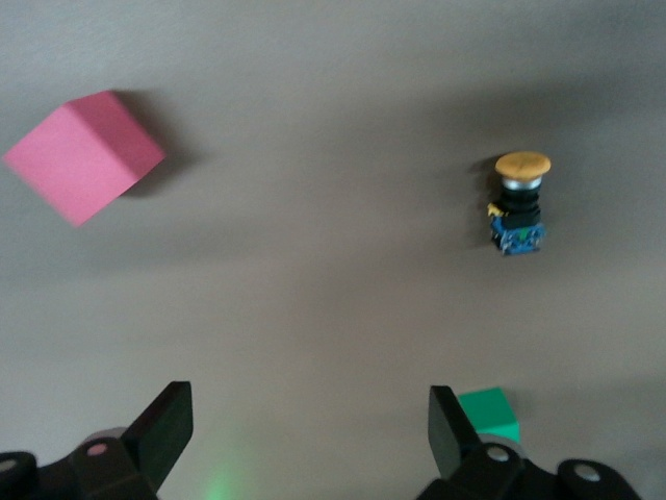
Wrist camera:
Should a planner that only sees the left half of the picture be able to grasp the red cube at 84,154?

Yes

Suppose the button at 517,202 gets flicked horizontally so it leaves the picture as soon as possible. Does it go right or left?

Right

If the gripper shifted slightly left, as seen from its camera, would its distance to the button at 517,202 become smaller or larger?

Larger

